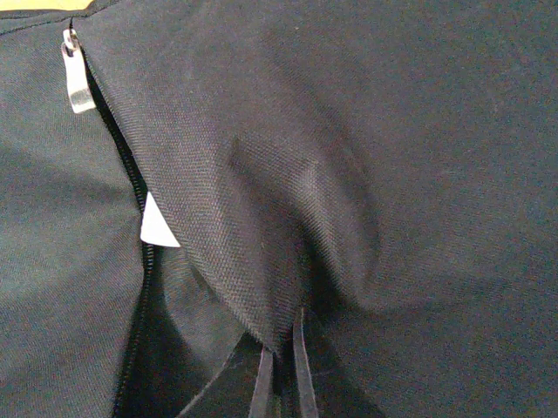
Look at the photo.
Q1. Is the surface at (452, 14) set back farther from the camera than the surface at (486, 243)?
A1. yes

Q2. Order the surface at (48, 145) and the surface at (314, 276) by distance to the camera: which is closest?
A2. surface at (314, 276)

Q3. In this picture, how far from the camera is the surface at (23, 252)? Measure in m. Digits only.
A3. 0.152

